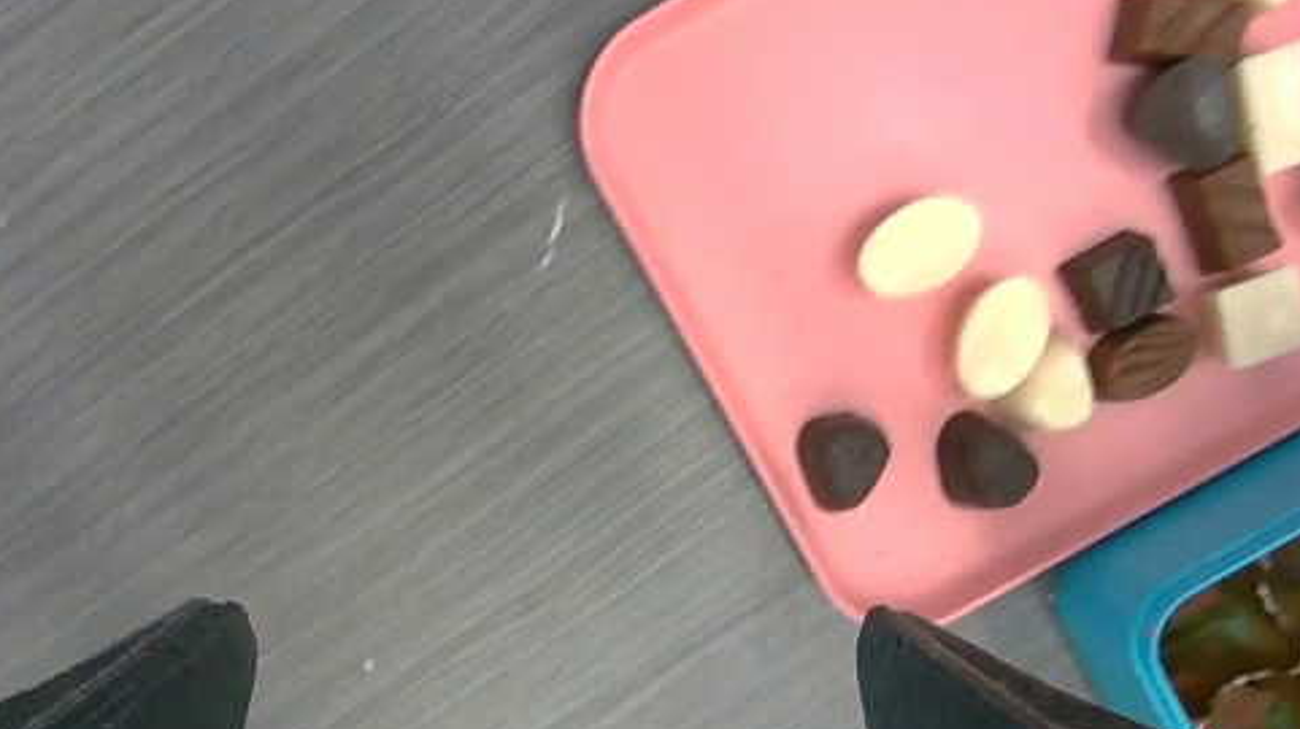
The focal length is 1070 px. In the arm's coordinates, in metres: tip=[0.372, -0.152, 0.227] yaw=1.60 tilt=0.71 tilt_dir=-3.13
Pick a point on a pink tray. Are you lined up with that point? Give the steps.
Pink tray: pixel (906, 47)
Spot straight below the gripper: (545, 442)
Error right in the picture ≈ 0.113 m
Error up in the picture ≈ 0.125 m
Picture right, in the arm's axes = (cos(yaw), sin(yaw)) = (cos(1.60), sin(1.60)) = (-0.029, 1.000)
Picture up, in the arm's axes = (-sin(yaw), cos(yaw)) = (-1.000, -0.029)
Move = error right × picture right + error up × picture up = 0.113 × (-0.029, 1.000) + 0.125 × (-1.000, -0.029) = (-0.128, 0.109) m
Goal = tip + move = (0.372, -0.152) + (-0.128, 0.109) = (0.244, -0.043) m
Length of the move = √((-0.128)² + 0.109²) = 0.168 m
Lined up (within 0.02 m)? 0.168 ≥ 0.02, so no
